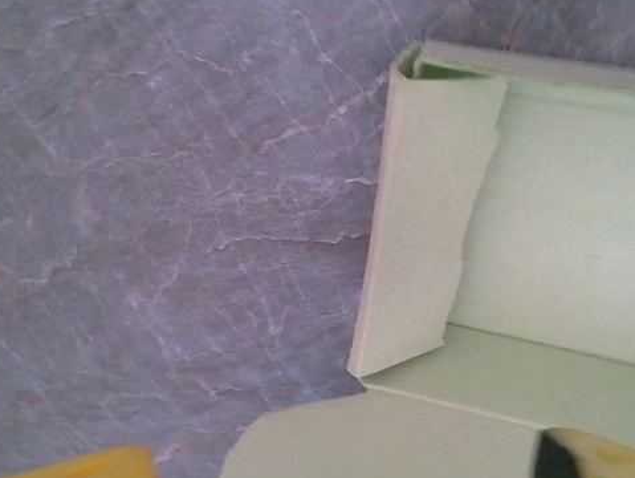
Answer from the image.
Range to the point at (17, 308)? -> about 274 mm
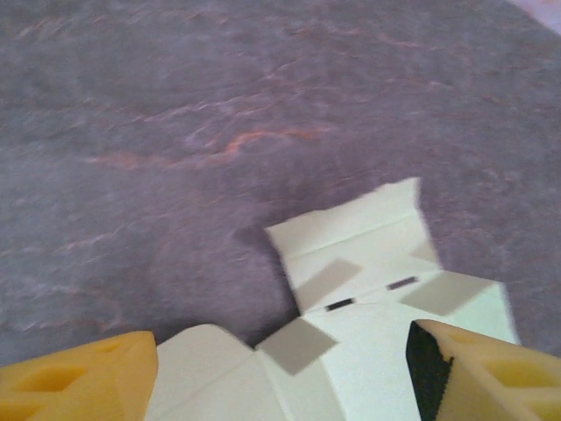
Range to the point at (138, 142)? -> about 227 mm
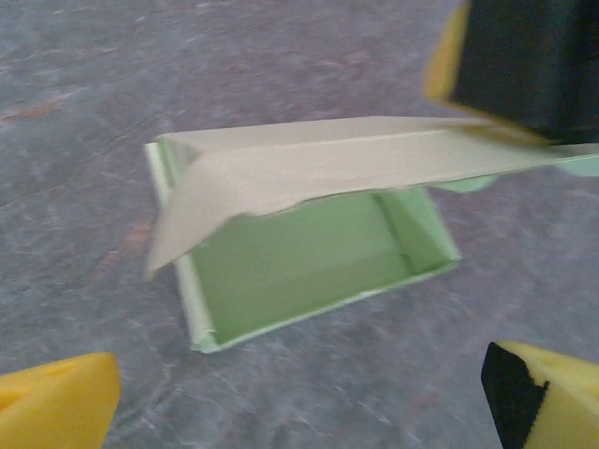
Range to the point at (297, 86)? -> about 292 mm
